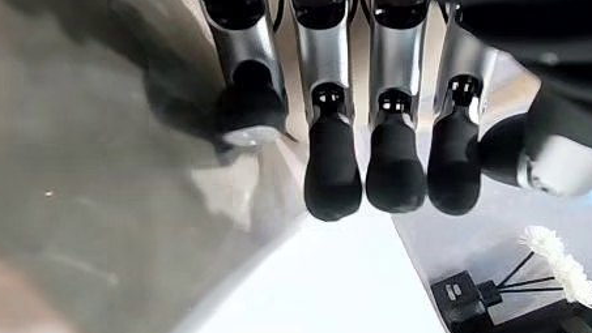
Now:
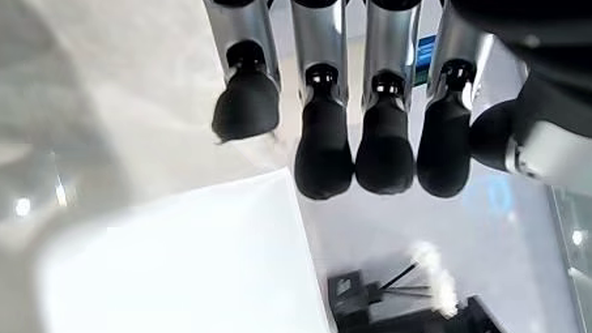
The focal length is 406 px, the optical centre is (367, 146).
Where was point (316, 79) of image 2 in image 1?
moved
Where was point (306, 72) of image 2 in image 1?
moved
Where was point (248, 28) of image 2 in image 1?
moved
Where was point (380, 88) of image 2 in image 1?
moved
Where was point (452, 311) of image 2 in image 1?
out of view
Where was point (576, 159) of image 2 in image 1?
on the gripper
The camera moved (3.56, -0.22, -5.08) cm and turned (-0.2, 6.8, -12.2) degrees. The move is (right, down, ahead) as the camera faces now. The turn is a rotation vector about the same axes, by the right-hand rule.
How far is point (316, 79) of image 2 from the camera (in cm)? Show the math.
Match in image 1: it moved, so can't triangulate
Depth ~ 14.3 cm
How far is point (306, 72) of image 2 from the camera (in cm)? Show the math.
Match in image 1: it moved, so can't triangulate
Depth ~ 14.5 cm
